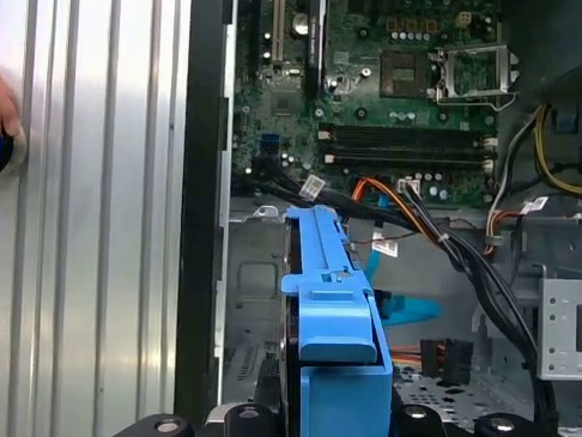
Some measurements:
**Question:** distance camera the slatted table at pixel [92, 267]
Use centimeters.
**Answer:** ~44.8 centimetres

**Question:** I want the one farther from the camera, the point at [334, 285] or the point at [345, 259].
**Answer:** the point at [345, 259]

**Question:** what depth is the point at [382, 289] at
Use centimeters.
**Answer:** ~43.6 centimetres

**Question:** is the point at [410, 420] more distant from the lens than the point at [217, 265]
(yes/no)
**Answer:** no

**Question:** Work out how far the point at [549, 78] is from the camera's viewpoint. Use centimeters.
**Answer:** ~35.5 centimetres

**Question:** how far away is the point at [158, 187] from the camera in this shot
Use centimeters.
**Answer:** ~44.8 centimetres

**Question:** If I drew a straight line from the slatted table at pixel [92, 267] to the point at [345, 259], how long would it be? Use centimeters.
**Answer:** ~36.1 centimetres

